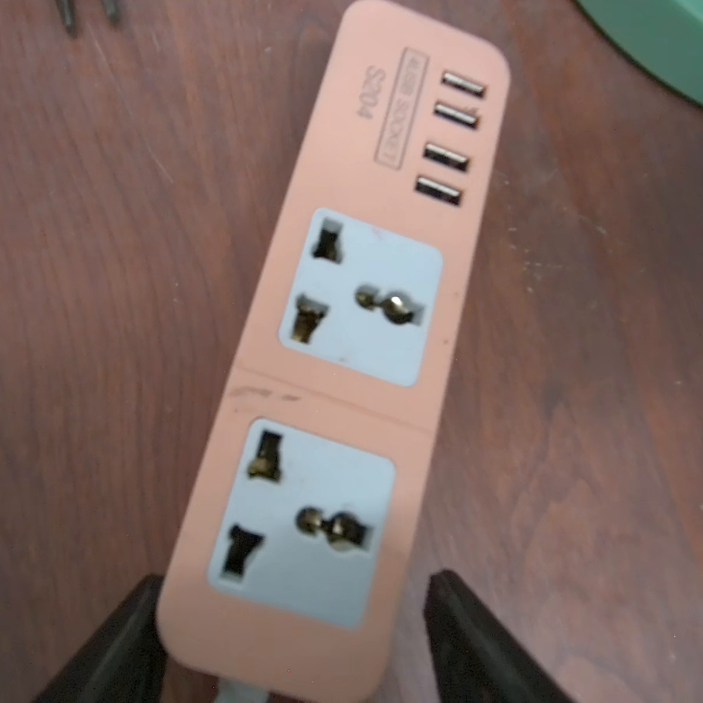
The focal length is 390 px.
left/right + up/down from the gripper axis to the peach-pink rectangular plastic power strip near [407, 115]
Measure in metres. 0.025 metres right, 0.094 metres up.
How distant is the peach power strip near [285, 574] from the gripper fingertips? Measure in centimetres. About 2.4 centimetres.
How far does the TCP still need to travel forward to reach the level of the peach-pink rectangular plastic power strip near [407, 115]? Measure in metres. About 0.051 metres.
